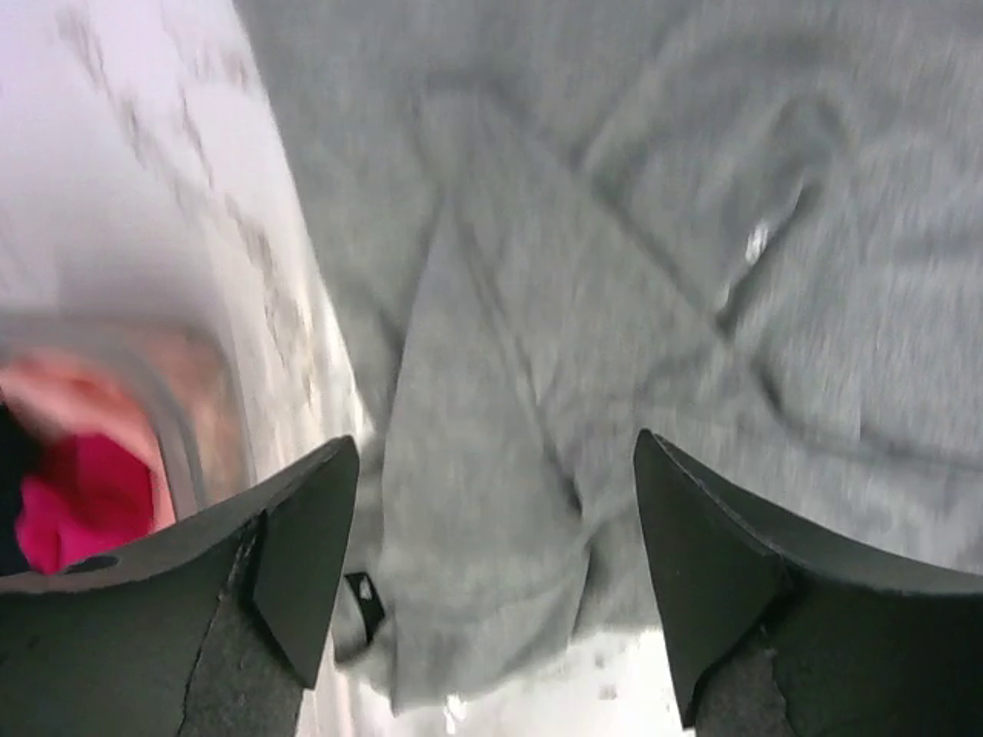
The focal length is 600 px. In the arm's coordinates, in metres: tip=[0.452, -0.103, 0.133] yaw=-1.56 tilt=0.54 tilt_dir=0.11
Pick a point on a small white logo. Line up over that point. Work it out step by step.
Small white logo: at (756, 241)
Spot straight below the gripper: (512, 324)
Error right in the image: about 0.096 m
Error up in the image: about 0.036 m
Image right, in the arm's axes = (cos(yaw), sin(yaw)) = (cos(-1.56), sin(-1.56)) = (0.011, -1.000)
Image up, in the arm's axes = (-sin(yaw), cos(yaw)) = (1.000, 0.011)
Move = error right * image right + error up * image up = 0.096 * (0.011, -1.000) + 0.036 * (1.000, 0.011) = (0.037, -0.096) m
Target = tip + move = (0.452, -0.103) + (0.037, -0.096) = (0.489, -0.199) m
Length of the move = sqrt(0.037^2 + (-0.096)^2) = 0.103 m
Lined up before moving (within 0.02 m)? 0.103 >= 0.02, so no
